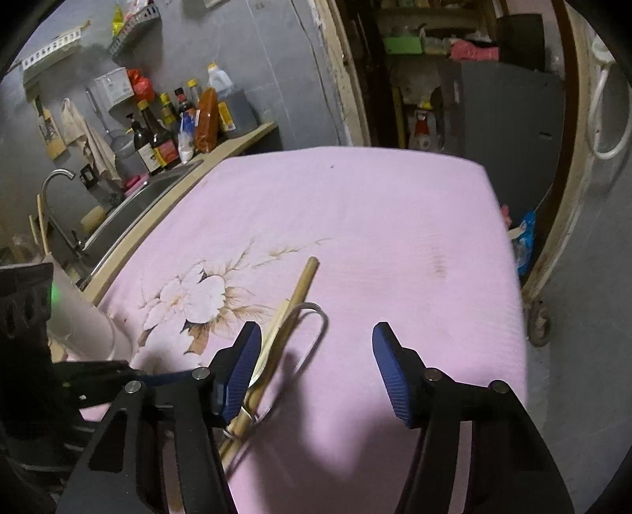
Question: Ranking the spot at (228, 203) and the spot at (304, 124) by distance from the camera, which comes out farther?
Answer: the spot at (304, 124)

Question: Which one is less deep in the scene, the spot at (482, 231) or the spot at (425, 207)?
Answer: the spot at (482, 231)

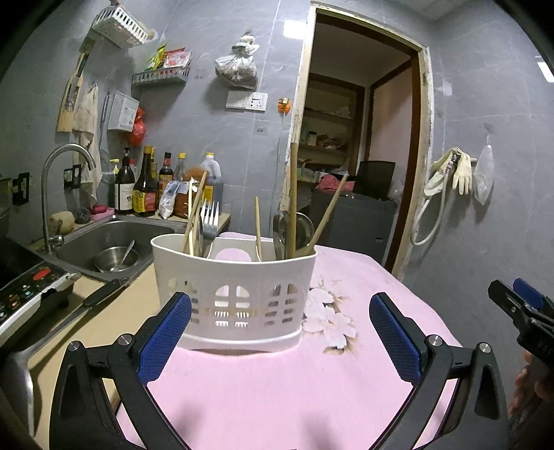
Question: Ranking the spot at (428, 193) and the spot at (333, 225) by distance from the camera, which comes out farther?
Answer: the spot at (333, 225)

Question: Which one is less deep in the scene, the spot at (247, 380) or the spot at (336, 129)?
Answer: the spot at (247, 380)

